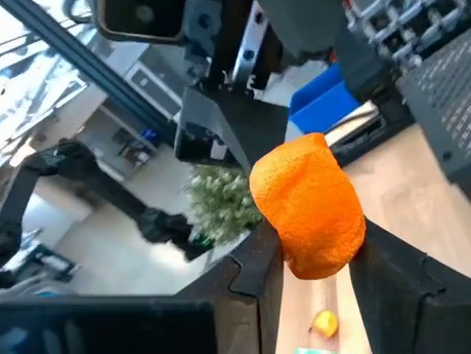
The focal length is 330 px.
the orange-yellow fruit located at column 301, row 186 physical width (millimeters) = 24
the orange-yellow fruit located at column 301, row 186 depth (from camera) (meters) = 0.087
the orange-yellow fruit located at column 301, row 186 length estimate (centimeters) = 3.7
